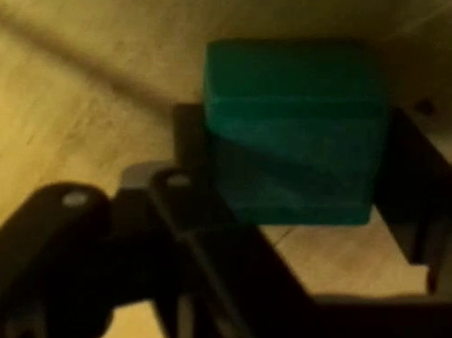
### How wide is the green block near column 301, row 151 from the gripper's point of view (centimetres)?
approx. 3.9 centimetres

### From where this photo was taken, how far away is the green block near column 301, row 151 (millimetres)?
approx. 149 millimetres

